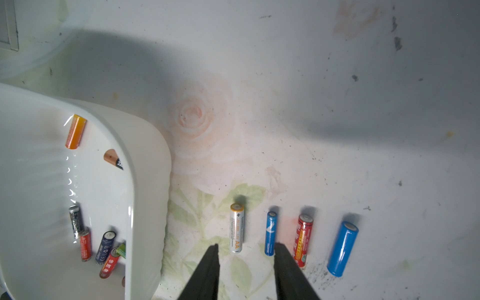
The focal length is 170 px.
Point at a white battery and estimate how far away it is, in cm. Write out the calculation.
Position in the image: (237, 213)
Endpoints: (235, 252), (237, 203)
Span in the image = √((237 - 235)² + (252 - 203)²) = 49 px
Real span ≈ 5.0 cm
Distance = focal length · real span / span in the image = 170 · 5.0 / 49 = 17.3 cm
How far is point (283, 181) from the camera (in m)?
0.165
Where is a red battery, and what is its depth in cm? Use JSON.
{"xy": [305, 220], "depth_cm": 16.0}
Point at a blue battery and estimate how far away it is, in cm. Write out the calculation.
Position in the image: (349, 230)
Endpoints: (333, 275), (351, 223)
Span in the image = √((351 - 333)² + (275 - 223)²) = 55 px
Real span ≈ 5.1 cm
Distance = focal length · real span / span in the image = 170 · 5.1 / 55 = 15.8 cm
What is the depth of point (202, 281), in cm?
6.7
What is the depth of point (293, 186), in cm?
16.4
